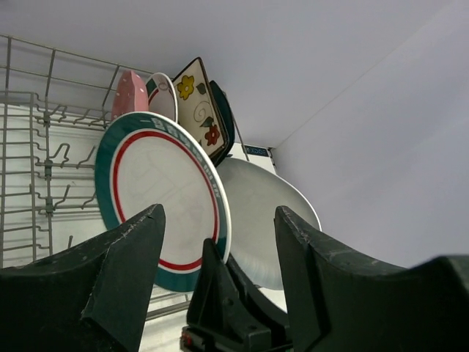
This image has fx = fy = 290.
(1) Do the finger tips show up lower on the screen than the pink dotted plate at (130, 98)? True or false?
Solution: True.
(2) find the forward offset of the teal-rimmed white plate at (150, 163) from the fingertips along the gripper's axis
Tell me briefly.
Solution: 13.3 centimetres from the fingertips.
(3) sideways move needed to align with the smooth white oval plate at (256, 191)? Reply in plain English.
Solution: 5.6 centimetres to the right to line up with the smooth white oval plate at (256, 191).
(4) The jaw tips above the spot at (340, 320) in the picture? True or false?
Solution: True.
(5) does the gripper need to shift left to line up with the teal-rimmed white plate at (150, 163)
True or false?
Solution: True.
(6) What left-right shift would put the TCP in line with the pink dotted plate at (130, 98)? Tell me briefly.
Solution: Close to 15.9 centimetres to the left.
